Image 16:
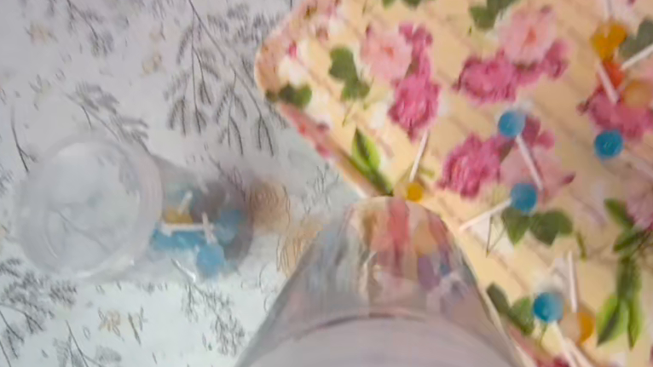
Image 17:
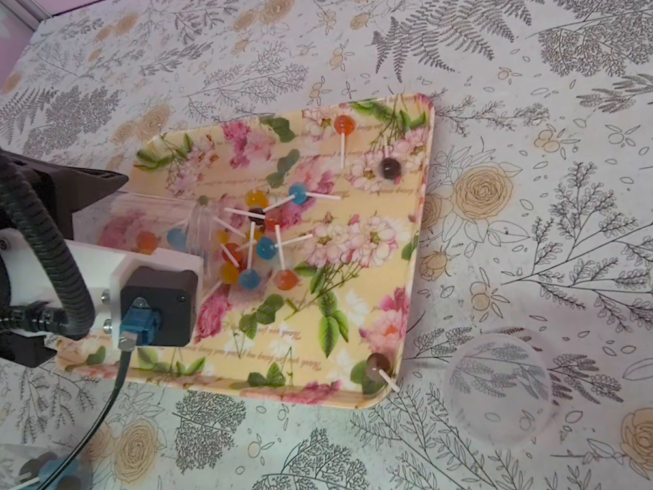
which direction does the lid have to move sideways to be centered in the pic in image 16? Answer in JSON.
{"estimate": "right"}
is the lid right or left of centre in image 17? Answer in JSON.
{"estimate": "right"}
